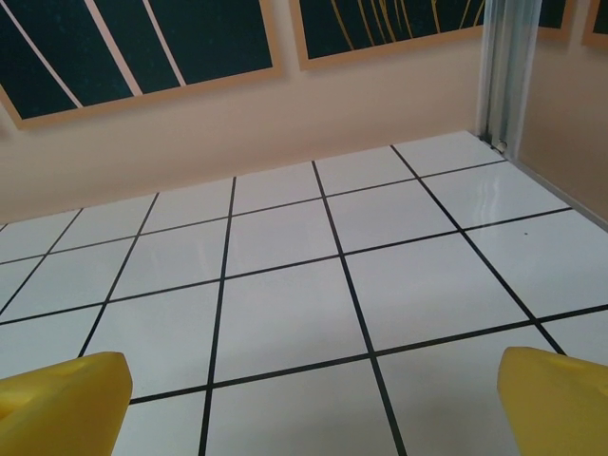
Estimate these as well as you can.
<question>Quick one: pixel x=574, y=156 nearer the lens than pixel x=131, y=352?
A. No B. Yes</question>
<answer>A</answer>
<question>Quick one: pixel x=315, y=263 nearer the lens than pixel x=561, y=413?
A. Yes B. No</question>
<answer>B</answer>
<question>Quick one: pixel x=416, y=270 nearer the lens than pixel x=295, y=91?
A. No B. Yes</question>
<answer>B</answer>
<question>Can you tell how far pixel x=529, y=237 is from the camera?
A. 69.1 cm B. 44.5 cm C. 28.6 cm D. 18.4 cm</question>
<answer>C</answer>
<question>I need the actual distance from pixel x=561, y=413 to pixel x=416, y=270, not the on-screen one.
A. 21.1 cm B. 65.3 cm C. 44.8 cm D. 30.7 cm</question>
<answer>A</answer>
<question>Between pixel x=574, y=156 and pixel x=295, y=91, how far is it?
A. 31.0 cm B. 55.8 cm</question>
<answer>A</answer>
